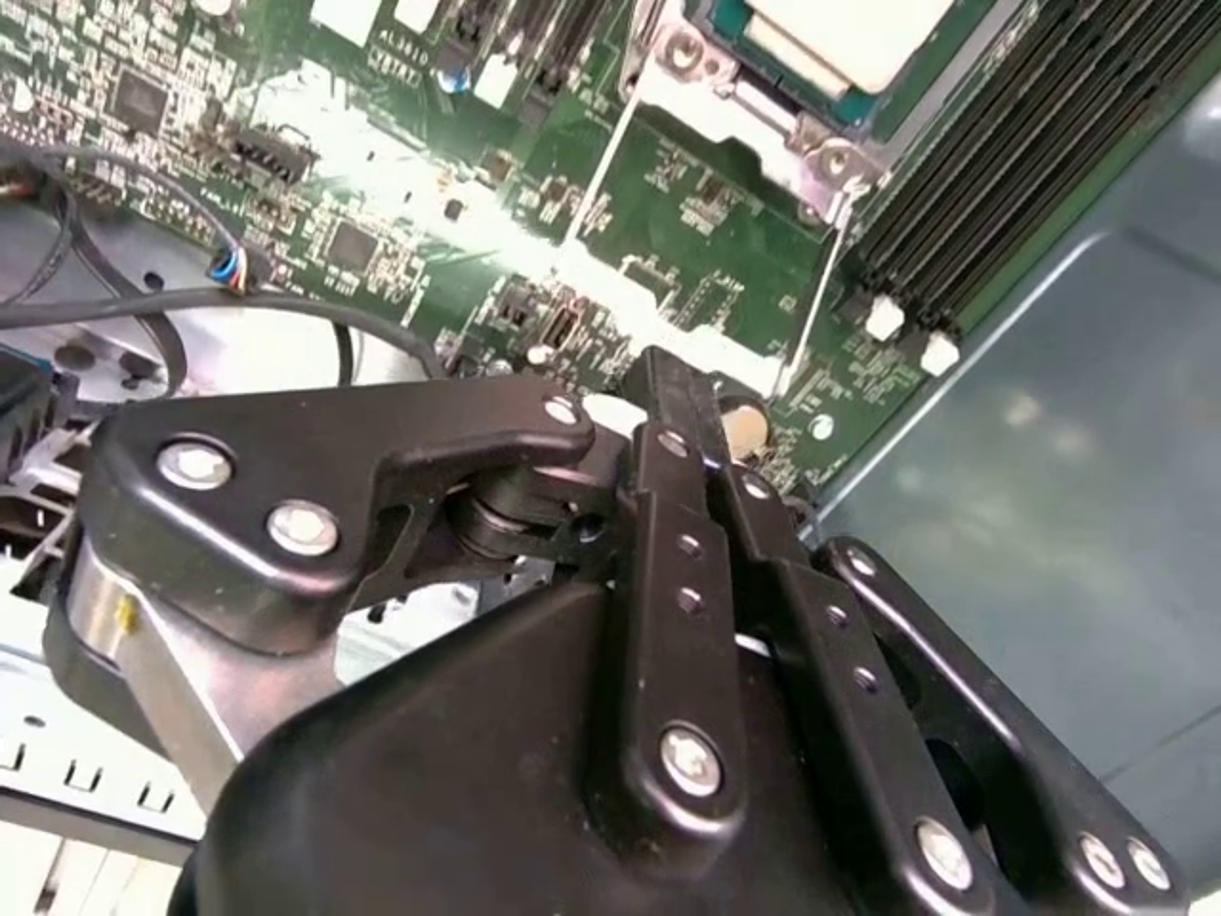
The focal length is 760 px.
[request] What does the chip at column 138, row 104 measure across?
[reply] 13mm
